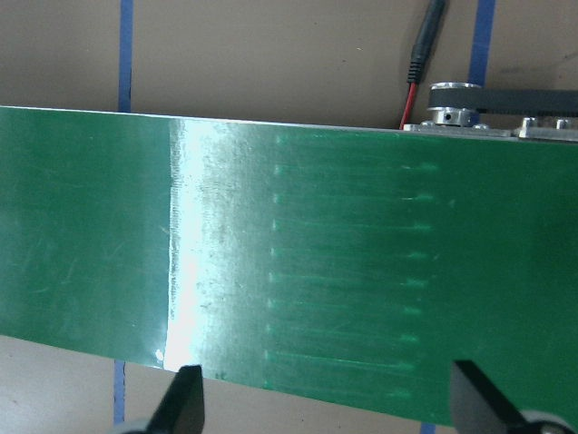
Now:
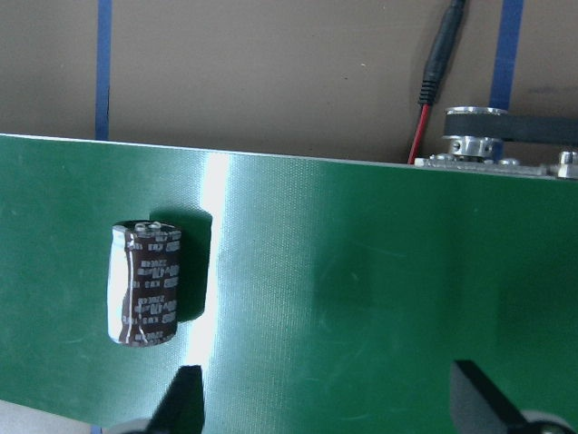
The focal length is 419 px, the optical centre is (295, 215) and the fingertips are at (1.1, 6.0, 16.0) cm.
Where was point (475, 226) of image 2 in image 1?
[452, 180]
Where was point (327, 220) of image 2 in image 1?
[322, 179]
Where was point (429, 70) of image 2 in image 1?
[416, 53]
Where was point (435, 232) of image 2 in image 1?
[419, 187]
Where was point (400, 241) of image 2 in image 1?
[388, 196]
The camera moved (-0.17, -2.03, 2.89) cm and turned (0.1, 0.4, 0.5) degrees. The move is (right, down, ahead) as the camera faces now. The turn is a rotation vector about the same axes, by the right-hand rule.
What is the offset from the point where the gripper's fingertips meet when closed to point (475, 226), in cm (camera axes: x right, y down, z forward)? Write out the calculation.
Same point in image 1: (452, 180)
Lens distortion: small
Corrected for the turn = (452, 180) rotated by (-0.1, -0.4, -0.5) degrees = (448, 179)
Parallax in y = 179 − 226 = -47 px
Pixels from centre = 179 − 215 = -36 px
Depth = (focal length × move down − pixels from centre × move ahead) ÷ parallax = (419 × (-2.03) − (-36) × 2.89) ÷ (-47) = (-850.57 − (-104.04)) ÷ (-47) = -746.53 ÷ (-47) = 15.9 cm
Right of the camera = (x − centre x) × depth ÷ focal length = (475 − 295) × 15.9 ÷ 419 = 6.8 cm
Down from the camera = (y − centre y) × depth ÷ focal length = (226 − 215) × 15.9 ÷ 419 = 0.4 cm
Offset = (right, down, depth) − fingertips = (6.8, 0.4, 15.9) − (1.1, 6.0, 16.0) = (5.7, -5.6, -0.1) cm
Would closing now pinch that exact spot? no
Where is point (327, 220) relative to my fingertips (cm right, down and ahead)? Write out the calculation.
Same point in image 1: (322, 179)
Lens distortion: small
Corrected for the turn = (322, 179) rotated by (-0.1, -0.4, -0.5) degrees = (319, 180)
Parallax in y = 180 − 220 = -40 px
Pixels from centre = 180 − 215 = -35 px
Depth = (focal length × move down − pixels from centre × move ahead) ÷ parallax = (419 × (-2.03) − (-35) × 2.89) ÷ (-40) = (-850.57 − (-101.15)) ÷ (-40) = -749.42 ÷ (-40) = 18.7 cm
Right of the camera = (x − centre x) × depth ÷ focal length = (327 − 295) × 18.7 ÷ 419 = 1.4 cm
Down from the camera = (y − centre y) × depth ÷ focal length = (220 − 215) × 18.7 ÷ 419 = 0.2 cm
Offset = (right, down, depth) − fingertips = (1.4, 0.2, 18.7) − (1.1, 6.0, 16.0) = (0.3, -5.8, 2.7) cm
Would closing now pinch that exact spot? no
